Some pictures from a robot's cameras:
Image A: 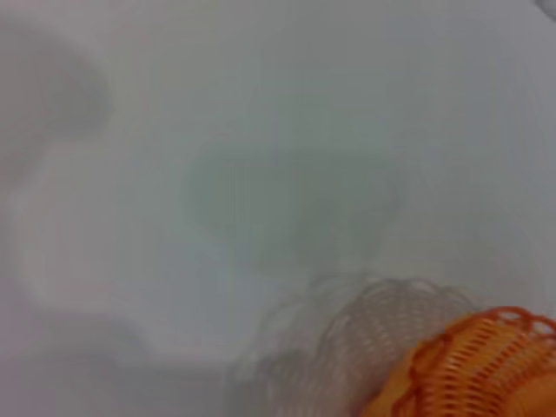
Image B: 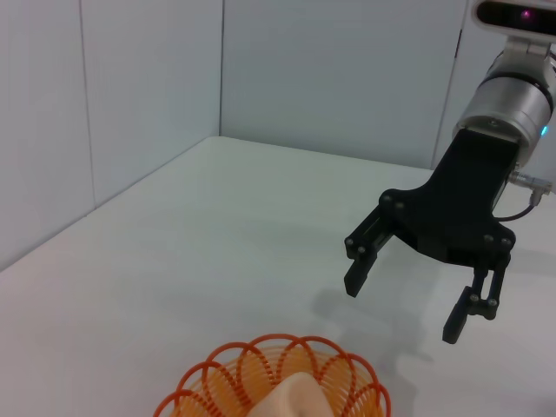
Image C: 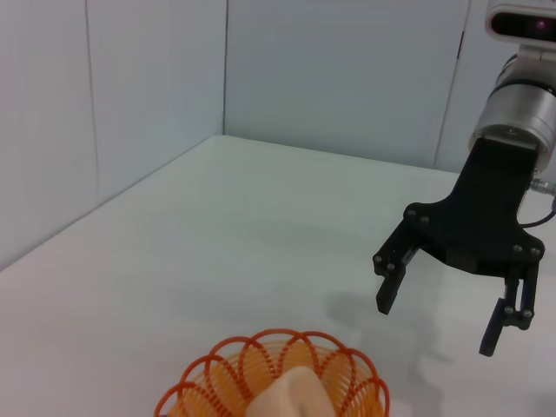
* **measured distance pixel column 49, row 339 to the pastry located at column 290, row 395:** 23 cm
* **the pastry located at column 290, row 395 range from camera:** 30 cm
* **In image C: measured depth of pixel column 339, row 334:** 48 cm
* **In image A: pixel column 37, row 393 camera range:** 15 cm
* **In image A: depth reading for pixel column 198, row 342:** 19 cm
